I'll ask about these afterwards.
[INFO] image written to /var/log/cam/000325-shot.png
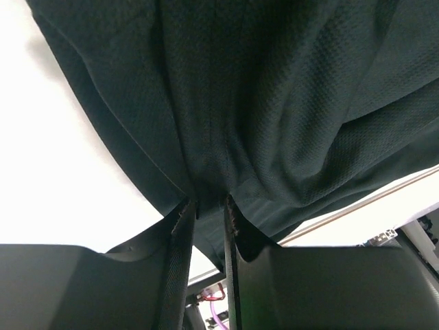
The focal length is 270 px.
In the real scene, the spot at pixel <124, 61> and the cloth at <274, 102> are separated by 0.048 m, point to point.
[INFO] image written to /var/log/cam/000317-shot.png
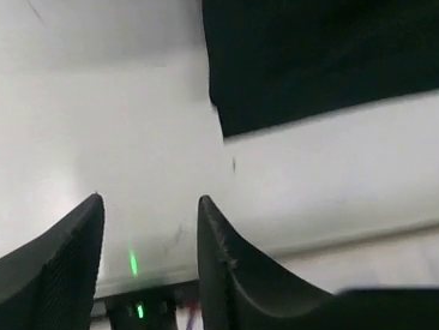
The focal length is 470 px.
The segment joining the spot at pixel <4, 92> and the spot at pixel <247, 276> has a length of 0.141 m.
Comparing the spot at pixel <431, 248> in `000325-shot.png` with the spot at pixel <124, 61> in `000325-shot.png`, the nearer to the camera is the spot at pixel <124, 61> in `000325-shot.png`.
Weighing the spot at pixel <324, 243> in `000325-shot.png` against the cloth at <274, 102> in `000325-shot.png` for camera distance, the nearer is the cloth at <274, 102> in `000325-shot.png`.
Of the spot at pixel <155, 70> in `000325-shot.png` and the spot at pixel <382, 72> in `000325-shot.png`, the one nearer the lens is the spot at pixel <155, 70> in `000325-shot.png`.
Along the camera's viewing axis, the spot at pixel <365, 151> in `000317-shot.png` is 0.295 m out.
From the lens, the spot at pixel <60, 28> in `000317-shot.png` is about 0.161 m away.
